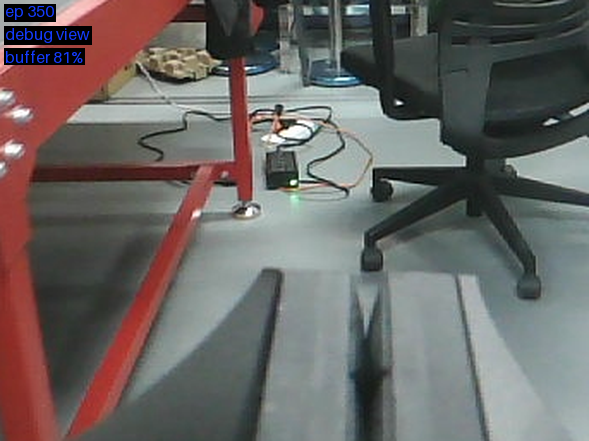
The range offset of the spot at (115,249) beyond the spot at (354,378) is 1.96 metres.
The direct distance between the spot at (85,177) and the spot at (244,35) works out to 0.73 metres.
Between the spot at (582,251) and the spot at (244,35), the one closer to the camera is the spot at (244,35).
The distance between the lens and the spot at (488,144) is 1.69 metres.
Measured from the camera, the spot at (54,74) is 0.85 metres away.
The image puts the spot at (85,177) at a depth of 2.19 metres.
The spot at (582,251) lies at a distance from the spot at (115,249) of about 1.10 metres.
